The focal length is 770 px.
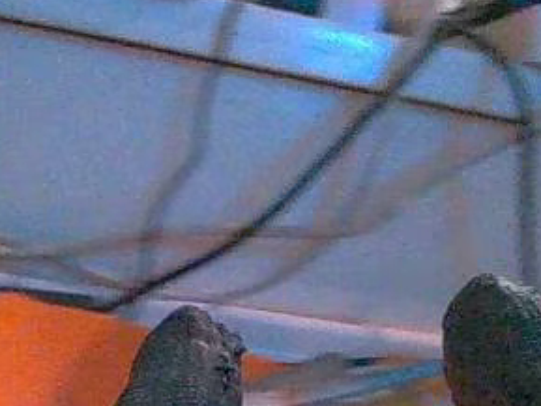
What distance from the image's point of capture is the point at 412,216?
0.518 m

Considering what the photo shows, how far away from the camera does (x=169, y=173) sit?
19.78 inches

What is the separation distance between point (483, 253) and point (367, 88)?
0.142 meters

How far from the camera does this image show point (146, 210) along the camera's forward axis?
50.4 cm

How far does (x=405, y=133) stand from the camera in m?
0.509

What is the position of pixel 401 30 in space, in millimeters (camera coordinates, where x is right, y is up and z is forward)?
(91, 119, 540)

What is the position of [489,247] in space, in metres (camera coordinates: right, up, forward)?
(0.154, -0.033, 0.528)

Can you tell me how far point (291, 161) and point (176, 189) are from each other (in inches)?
3.07

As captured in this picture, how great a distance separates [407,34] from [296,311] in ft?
0.681

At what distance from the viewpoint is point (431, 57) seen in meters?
0.503

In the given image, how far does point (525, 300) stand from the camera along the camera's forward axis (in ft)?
0.284

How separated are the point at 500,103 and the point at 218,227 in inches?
8.11

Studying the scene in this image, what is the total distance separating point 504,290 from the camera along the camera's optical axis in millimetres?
89

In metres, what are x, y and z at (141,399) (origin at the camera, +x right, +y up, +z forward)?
(-0.013, -0.020, 0.073)

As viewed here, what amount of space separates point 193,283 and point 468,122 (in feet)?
0.709

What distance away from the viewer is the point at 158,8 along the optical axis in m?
0.483

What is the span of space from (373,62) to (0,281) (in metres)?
0.283

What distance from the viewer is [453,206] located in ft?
1.704
